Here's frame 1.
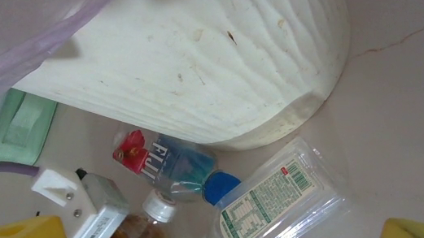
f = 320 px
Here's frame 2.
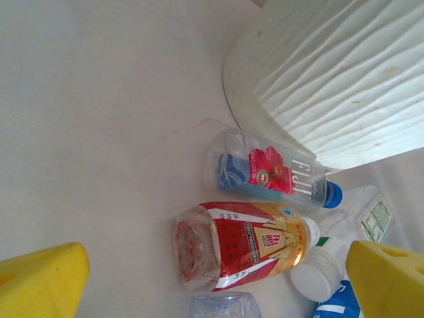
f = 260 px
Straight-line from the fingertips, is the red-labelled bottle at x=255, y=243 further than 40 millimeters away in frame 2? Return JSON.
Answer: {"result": true}
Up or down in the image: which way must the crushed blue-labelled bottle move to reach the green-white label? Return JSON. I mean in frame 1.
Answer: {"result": "down"}
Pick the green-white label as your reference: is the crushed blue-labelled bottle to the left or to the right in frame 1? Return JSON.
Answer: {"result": "left"}
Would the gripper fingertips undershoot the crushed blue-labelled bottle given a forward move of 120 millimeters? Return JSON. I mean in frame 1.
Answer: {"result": true}
